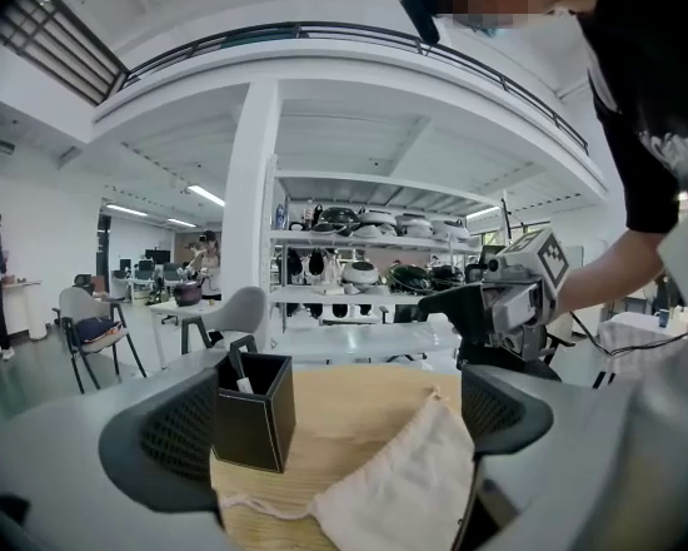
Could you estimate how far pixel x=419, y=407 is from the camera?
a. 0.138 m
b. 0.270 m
b
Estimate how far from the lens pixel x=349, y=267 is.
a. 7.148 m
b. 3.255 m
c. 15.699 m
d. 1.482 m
d
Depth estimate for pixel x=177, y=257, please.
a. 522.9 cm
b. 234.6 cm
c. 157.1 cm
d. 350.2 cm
a
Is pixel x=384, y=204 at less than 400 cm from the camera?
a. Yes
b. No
a
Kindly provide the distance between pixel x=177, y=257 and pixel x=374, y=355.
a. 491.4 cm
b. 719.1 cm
b
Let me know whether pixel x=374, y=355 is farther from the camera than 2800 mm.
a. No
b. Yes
a
